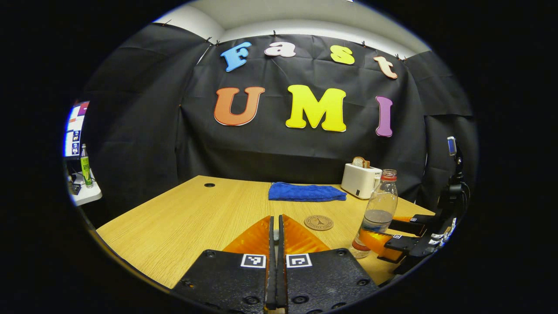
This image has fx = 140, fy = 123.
how far away is the coaster @ (x=318, y=222) from the camera in this shot
Measure in cm. Number only.
Answer:
34.8
Tell me how far it is between pixel (x=345, y=102) and the coaster @ (x=318, y=222). Measure in cm. Number only.
Answer:
69.1
Am I right that pixel (x=227, y=220) is closer to the camera than pixel (x=280, y=243), or not? (yes/no)
Answer:
no
Which lies at a shorter distance from the camera: pixel (x=345, y=102) or pixel (x=287, y=252)?
Answer:
pixel (x=287, y=252)
Checking: how far is pixel (x=368, y=90) from my camera right now, in cm? Number only.
Answer:
62.1
Is it more than 50 centimeters from the camera to pixel (x=243, y=95)? (yes/no)
Answer:
yes
please estimate depth for pixel (x=313, y=68)
Measure in cm. Number only.
Answer:
64.5
